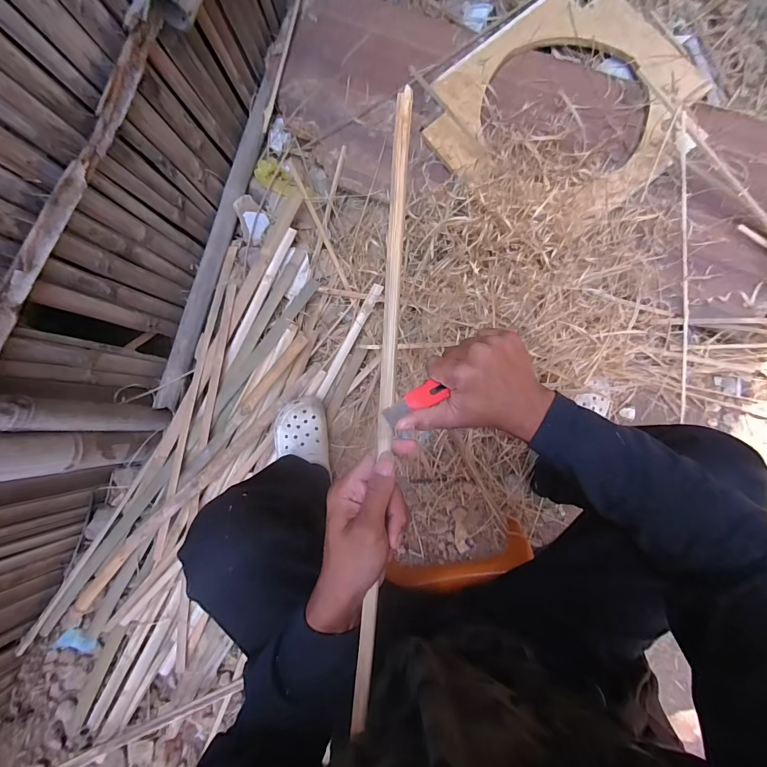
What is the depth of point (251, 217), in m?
0.813
